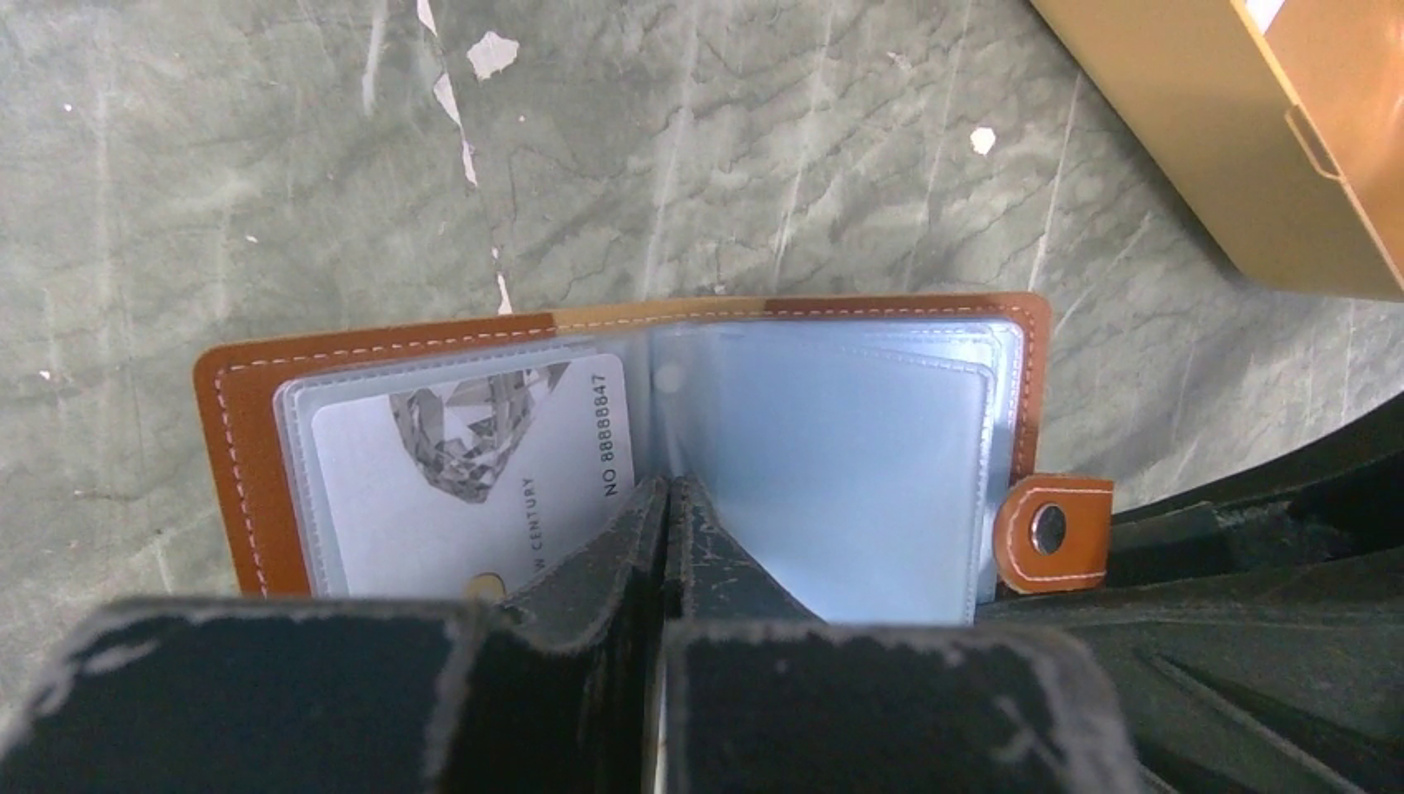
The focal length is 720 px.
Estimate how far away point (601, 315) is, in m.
0.138
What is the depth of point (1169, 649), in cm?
12.7
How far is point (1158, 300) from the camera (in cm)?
20.8
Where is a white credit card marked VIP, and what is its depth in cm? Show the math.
Pixel: (476, 467)
Edge pixels: (329, 513), (631, 458)
Apparent size = sqrt((631 - 329)**2 + (513 - 458)**2) = 307 px
Physical size ~ 5.0 cm
Distance = focal length * physical size / apparent size = 720 * 5.0 / 307 = 11.7 cm
